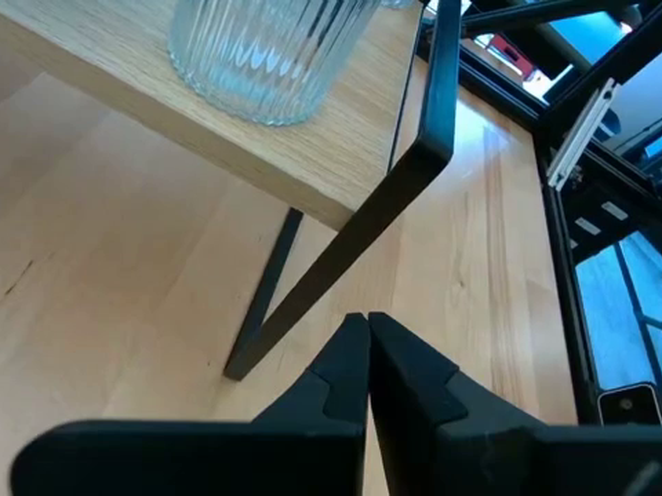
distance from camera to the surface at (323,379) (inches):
2.7
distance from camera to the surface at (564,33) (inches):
30.1
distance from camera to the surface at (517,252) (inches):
17.9
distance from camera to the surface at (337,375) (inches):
2.8
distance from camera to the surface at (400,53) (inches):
8.3
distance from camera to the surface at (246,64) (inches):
5.0
